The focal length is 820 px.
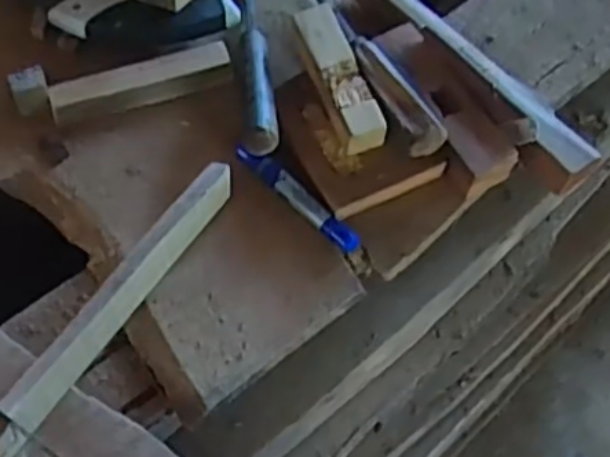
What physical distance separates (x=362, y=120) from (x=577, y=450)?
41.56 inches

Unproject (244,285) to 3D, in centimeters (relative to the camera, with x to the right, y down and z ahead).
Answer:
(-5.0, 4.7, 66.1)

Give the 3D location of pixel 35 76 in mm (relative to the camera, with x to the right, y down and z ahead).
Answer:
(-236, -132, 715)

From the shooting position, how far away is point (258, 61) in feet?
2.42

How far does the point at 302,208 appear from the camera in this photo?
685mm

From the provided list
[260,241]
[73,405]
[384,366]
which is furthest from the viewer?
[384,366]

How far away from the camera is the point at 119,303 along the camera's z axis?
607mm

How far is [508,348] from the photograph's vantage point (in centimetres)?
105.7

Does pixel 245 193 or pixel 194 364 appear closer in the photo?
pixel 194 364

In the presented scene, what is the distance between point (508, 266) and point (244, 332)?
0.35 metres

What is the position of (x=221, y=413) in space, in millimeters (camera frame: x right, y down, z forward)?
(-77, 169, 737)

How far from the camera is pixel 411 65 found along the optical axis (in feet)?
2.42

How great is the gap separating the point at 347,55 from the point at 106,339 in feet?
1.03

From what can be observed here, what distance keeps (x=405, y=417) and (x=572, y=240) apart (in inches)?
12.08

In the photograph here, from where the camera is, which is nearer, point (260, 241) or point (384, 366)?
point (260, 241)

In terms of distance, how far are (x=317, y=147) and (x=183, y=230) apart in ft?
0.47

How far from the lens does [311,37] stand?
72.4cm

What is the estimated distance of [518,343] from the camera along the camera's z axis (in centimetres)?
106.6

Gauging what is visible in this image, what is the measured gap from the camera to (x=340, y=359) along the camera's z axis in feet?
2.55

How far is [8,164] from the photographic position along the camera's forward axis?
711 millimetres

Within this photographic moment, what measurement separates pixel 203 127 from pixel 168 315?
18.0cm

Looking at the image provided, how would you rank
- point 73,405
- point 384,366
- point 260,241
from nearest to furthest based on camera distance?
point 73,405, point 260,241, point 384,366
